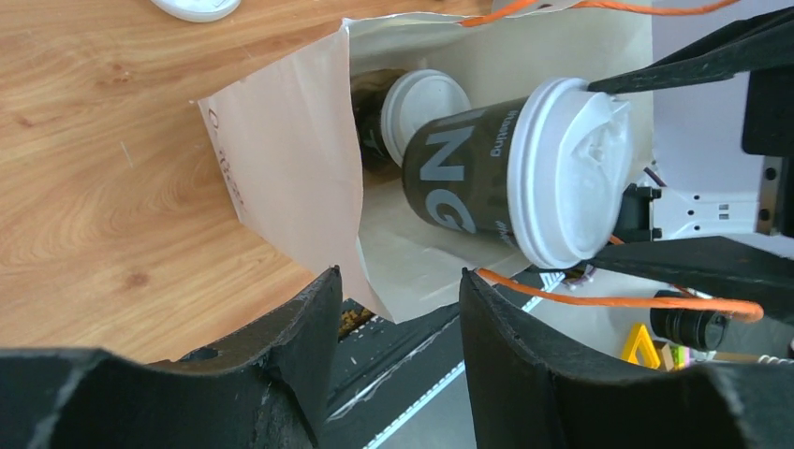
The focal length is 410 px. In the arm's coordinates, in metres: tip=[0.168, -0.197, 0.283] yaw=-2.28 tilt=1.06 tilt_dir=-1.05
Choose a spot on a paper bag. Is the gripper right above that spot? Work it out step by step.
Paper bag: at (313, 187)
Spot straight below the gripper: (363, 272)
Gap right in the picture ≈ -0.018 m
Gap up in the picture ≈ 0.039 m
Picture right, in the arm's axes = (cos(yaw), sin(yaw)) = (cos(-2.28), sin(-2.28)) = (-0.651, -0.759)
Picture up, in the arm's axes = (-sin(yaw), cos(yaw)) = (0.759, -0.651)
Move = gap right · picture right + gap up · picture up = -0.018 · (-0.651, -0.759) + 0.039 · (0.759, -0.651) = (0.041, -0.012) m
Target = tip + move = (0.168, -0.197) + (0.041, -0.012) = (0.209, -0.209) m
Length of the move = √(0.041² + (-0.012)²) = 0.043 m
Lined up (within 0.02 m)? 0.043 ≥ 0.02, so no
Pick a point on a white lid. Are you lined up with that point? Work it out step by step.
White lid: at (571, 147)
Spot straight below the gripper: (363, 272)
Gap right in the picture ≈ 0.064 m
Gap up in the picture ≈ 0.053 m
Picture right, in the arm's axes = (cos(yaw), sin(yaw)) = (cos(-2.28), sin(-2.28)) = (-0.651, -0.759)
Picture up, in the arm's axes = (-sin(yaw), cos(yaw)) = (0.759, -0.651)
Move = gap right · picture right + gap up · picture up = 0.064 · (-0.651, -0.759) + 0.053 · (0.759, -0.651) = (-0.001, -0.083) m
Target = tip + move = (0.168, -0.197) + (-0.001, -0.083) = (0.167, -0.280) m
Length of the move = √((-0.001)² + (-0.083)²) = 0.083 m
Lined up (within 0.02 m)? 0.083 ≥ 0.02, so no
